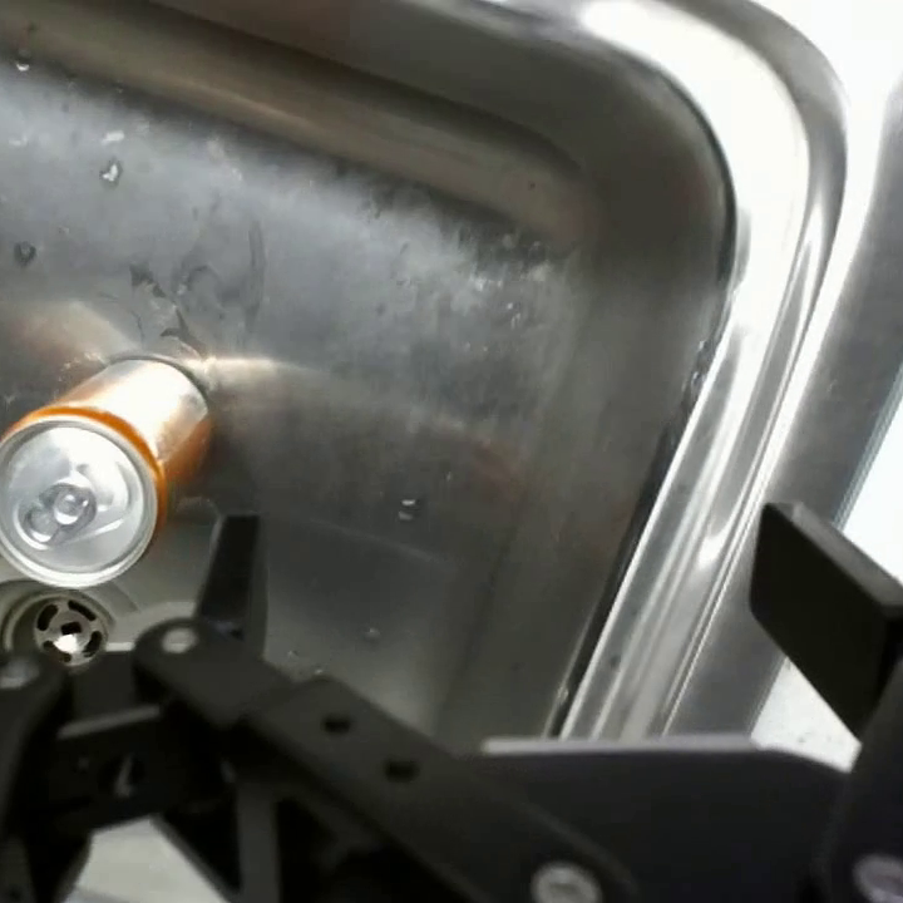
[INFO] the can at (93,465) distance from viewpoint: 269 millimetres
[INFO] the can at (93,465) measured width: 50 millimetres
